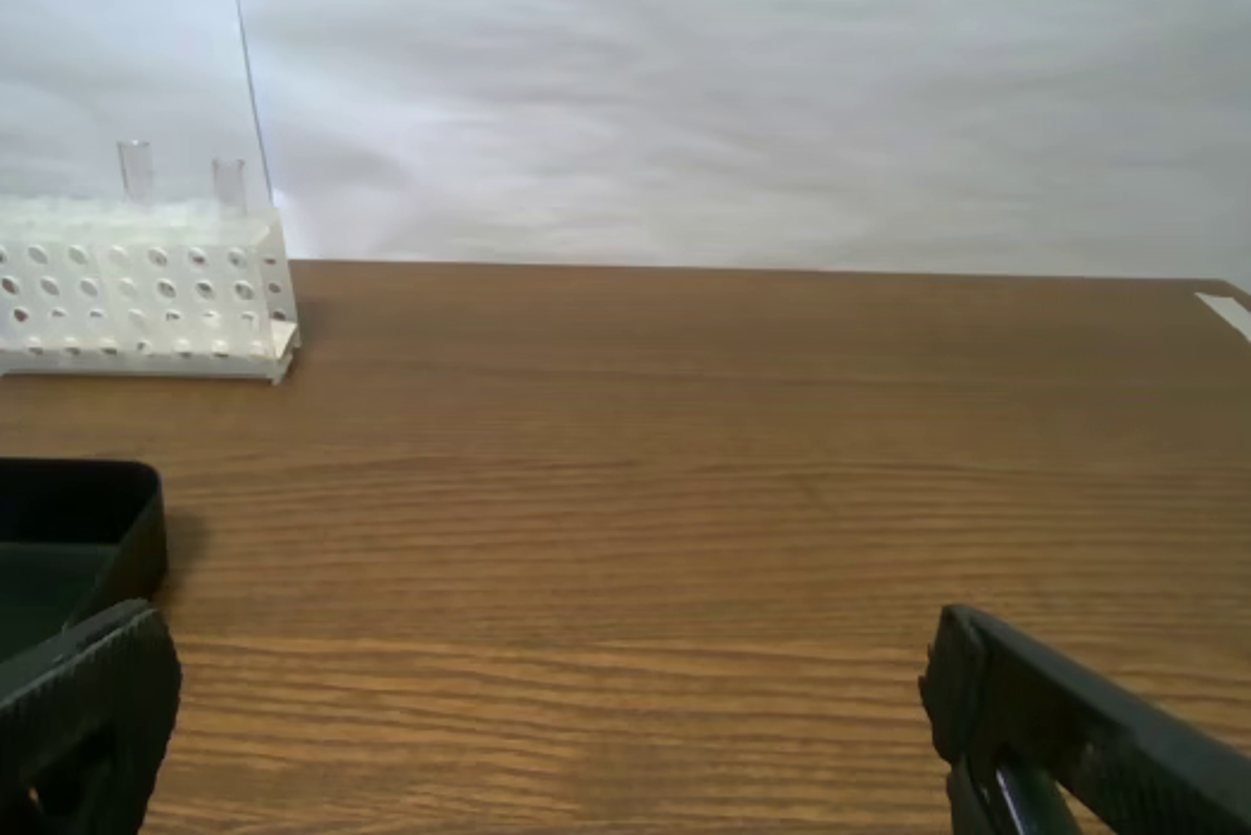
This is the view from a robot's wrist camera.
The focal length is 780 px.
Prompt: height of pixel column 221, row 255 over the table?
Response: 0.081 metres.

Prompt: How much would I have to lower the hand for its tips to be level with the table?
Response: 0.170 metres.

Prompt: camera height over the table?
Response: 0.249 metres.

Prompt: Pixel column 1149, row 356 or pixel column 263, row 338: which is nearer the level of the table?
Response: Pixel column 1149, row 356.

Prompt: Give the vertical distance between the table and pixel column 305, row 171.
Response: 0.069 metres.

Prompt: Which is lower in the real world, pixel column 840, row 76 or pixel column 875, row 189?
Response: Pixel column 875, row 189.

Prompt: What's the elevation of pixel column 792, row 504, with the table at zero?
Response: 0.000 metres.

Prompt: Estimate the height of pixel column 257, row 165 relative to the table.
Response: 0.073 metres.

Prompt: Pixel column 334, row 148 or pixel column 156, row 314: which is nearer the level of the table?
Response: Pixel column 156, row 314.

